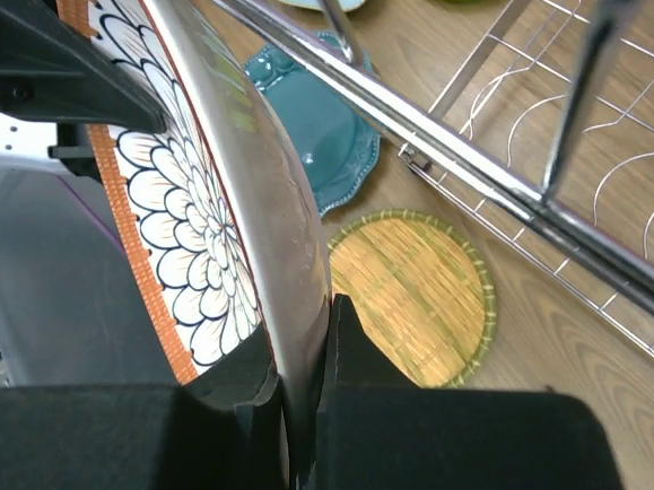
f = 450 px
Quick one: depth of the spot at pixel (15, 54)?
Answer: roughly 0.188 metres
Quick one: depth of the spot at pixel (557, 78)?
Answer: roughly 0.371 metres
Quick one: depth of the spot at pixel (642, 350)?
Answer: roughly 0.335 metres
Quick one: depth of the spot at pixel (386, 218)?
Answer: roughly 0.415 metres
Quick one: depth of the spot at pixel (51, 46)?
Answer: roughly 0.175 metres
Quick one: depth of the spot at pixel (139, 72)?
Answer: roughly 0.185 metres
